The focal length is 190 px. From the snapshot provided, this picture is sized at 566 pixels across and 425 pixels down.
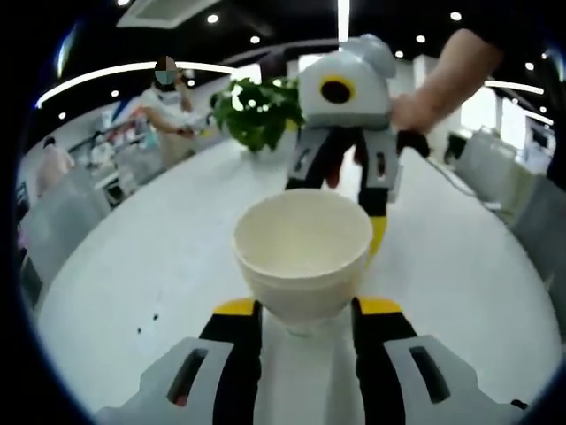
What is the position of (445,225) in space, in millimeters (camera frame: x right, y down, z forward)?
(249, 14, 259)

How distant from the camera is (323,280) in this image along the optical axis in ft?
0.260

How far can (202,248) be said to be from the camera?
0.855ft

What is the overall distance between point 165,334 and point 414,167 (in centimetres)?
67.6

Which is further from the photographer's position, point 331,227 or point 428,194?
point 428,194

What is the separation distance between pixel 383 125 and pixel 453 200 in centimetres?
33.5

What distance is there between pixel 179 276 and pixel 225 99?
475mm

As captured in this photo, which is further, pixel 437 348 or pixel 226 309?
pixel 226 309

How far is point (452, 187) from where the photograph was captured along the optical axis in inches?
14.94

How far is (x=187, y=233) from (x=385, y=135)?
0.338 meters

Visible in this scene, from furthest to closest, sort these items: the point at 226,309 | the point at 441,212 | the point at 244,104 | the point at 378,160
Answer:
the point at 244,104, the point at 441,212, the point at 378,160, the point at 226,309

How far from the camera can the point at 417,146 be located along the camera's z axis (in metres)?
0.169

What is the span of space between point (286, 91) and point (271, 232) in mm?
473

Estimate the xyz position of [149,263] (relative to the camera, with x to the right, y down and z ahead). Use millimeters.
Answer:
(-255, 77, 230)

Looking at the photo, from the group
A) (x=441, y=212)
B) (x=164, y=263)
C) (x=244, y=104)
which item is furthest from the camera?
(x=244, y=104)

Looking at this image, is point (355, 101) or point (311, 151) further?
point (311, 151)

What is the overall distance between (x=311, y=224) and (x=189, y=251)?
0.747ft

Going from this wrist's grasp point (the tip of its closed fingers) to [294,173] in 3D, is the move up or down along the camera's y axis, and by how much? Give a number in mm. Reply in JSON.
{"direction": "up", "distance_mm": 88}

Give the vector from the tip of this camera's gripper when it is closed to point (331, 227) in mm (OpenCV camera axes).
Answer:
(22, -44, 1)

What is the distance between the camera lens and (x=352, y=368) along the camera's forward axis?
117 millimetres

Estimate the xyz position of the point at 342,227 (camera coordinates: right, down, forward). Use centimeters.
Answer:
(2.6, 0.6, 11.9)

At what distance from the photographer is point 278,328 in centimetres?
15.7

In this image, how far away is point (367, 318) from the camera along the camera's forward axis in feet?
0.263

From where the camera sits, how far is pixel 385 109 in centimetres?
11.5

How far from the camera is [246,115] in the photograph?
1.467 ft

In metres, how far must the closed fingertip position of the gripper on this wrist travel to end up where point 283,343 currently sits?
0.068

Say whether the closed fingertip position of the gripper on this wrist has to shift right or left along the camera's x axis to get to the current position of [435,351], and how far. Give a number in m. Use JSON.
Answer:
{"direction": "right", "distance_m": 0.053}
